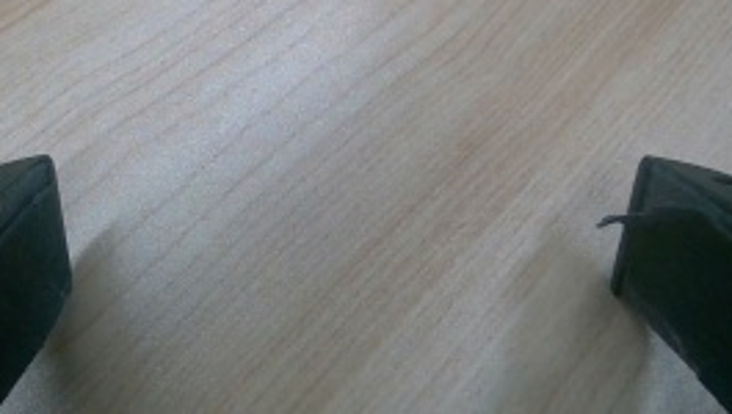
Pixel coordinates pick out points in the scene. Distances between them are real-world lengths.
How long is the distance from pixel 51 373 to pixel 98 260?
0.75 inches

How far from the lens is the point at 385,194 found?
4.17 inches

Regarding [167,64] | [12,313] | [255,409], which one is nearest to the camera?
[12,313]

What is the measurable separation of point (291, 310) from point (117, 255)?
3.1 cm

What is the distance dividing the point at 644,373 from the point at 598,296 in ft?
0.044

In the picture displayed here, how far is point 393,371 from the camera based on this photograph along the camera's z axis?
95 mm

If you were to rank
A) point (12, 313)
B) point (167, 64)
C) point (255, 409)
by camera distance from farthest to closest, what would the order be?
point (167, 64) → point (255, 409) → point (12, 313)

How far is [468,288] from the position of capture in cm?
10.2

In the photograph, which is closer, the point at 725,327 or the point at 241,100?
the point at 725,327

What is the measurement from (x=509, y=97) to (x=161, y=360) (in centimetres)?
7.8

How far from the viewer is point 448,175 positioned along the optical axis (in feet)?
0.357

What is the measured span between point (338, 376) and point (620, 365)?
0.146ft

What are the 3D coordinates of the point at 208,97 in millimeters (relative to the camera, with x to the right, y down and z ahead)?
(-30, -20, 109)

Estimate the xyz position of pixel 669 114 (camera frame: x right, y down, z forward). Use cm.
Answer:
(5.6, -1.7, 11.8)

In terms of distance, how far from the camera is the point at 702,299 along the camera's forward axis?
0.254 feet

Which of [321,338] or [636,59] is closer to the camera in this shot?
[321,338]

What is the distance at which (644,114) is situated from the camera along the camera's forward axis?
118 mm

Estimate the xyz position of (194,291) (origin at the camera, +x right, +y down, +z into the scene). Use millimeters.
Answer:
(-28, 14, 96)

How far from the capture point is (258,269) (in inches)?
3.88

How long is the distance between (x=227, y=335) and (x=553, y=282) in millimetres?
54

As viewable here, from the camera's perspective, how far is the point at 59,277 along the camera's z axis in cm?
8.6

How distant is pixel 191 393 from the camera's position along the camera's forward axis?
0.090 m

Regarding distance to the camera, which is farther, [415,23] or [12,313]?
[415,23]
